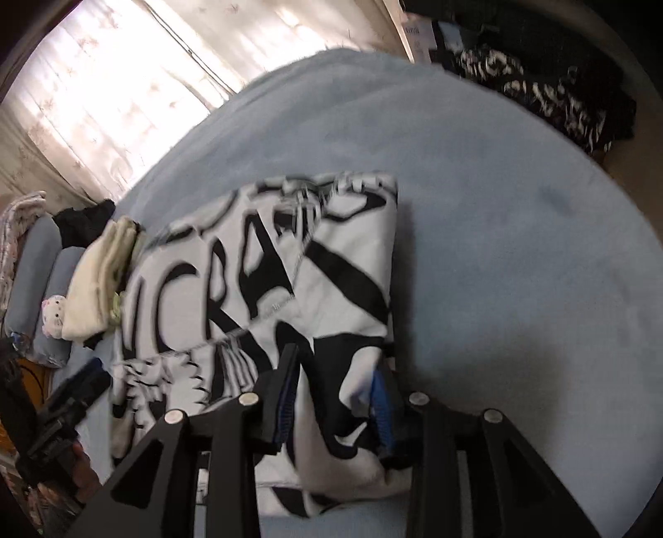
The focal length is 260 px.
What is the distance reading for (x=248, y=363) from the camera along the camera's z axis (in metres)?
0.154

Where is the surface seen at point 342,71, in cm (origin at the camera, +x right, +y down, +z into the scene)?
(2.2, -50.3, 44.5)

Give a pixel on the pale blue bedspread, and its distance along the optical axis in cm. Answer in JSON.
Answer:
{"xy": [497, 257], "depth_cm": 15.3}

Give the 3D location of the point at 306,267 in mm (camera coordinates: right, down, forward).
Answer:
(-15, -9, 147)

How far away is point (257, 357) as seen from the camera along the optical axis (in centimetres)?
15.4

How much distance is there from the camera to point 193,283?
19.6cm

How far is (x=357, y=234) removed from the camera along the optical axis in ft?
0.472

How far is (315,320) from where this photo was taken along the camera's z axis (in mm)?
132

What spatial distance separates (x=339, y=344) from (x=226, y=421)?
0.066m

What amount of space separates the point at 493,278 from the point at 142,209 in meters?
0.845

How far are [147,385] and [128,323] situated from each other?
0.078 meters

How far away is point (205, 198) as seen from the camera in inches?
15.29

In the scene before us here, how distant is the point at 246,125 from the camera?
48.3cm

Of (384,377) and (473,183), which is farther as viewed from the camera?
(473,183)

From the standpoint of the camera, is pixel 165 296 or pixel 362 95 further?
pixel 362 95

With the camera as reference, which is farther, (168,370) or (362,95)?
(362,95)

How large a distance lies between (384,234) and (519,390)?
126 millimetres

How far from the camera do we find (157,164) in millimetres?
841
